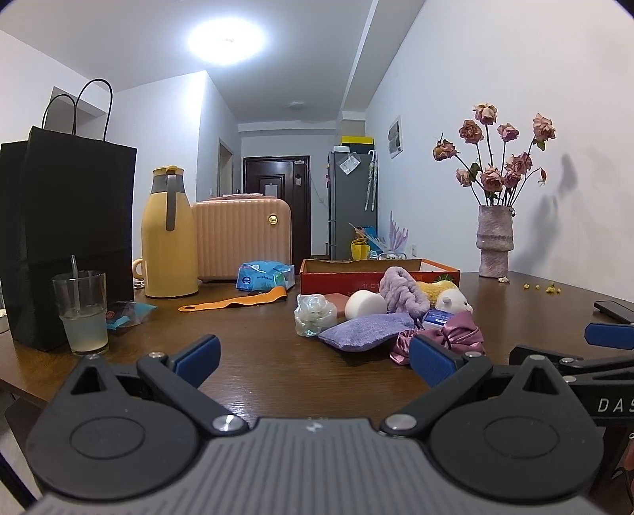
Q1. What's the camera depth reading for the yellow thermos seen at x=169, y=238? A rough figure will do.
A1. 61 cm

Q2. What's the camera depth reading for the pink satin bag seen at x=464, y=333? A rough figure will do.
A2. 32 cm

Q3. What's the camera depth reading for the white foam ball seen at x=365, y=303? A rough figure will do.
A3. 43 cm

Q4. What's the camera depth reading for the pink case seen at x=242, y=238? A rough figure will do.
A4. 81 cm

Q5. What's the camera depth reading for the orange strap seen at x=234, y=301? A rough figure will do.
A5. 60 cm

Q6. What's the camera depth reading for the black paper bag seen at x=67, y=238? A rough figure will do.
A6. 33 cm

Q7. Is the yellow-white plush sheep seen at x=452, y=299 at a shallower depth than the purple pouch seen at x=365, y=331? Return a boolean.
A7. False

